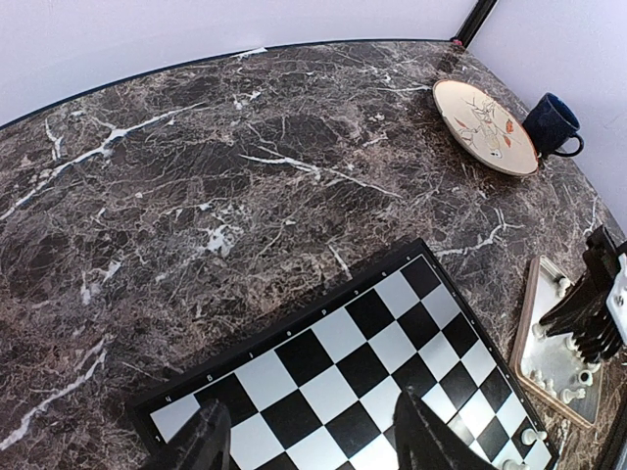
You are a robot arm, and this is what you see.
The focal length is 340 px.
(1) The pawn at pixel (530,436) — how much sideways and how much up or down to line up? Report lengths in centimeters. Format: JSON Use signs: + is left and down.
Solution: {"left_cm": -20.2, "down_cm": 16.8}
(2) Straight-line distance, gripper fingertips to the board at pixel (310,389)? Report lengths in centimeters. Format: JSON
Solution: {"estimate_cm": 13.1}
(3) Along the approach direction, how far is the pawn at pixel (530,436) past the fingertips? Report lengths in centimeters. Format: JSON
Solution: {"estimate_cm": 6.6}
